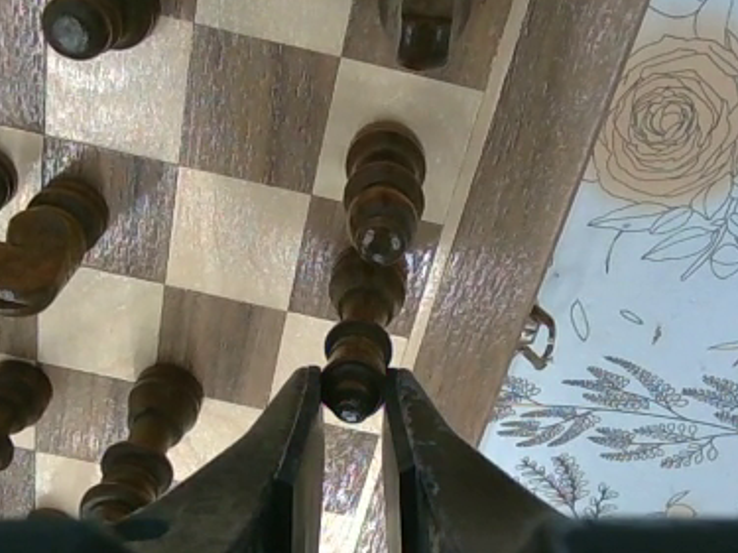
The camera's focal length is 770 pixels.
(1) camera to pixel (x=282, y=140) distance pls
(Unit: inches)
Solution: From the lens, pixel (x=282, y=140) is about 6.4 inches away.
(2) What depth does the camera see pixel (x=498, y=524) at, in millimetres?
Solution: Along the camera's viewing axis, pixel (x=498, y=524) is 75 millimetres out.
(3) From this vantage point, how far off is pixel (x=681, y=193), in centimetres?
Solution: From the lens, pixel (x=681, y=193) is about 19.1 centimetres away.
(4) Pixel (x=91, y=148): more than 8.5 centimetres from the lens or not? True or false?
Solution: true
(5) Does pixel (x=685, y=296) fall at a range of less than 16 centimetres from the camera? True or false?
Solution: false
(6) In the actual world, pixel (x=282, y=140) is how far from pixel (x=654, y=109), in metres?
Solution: Between pixel (x=282, y=140) and pixel (x=654, y=109), the distance is 0.088 metres.
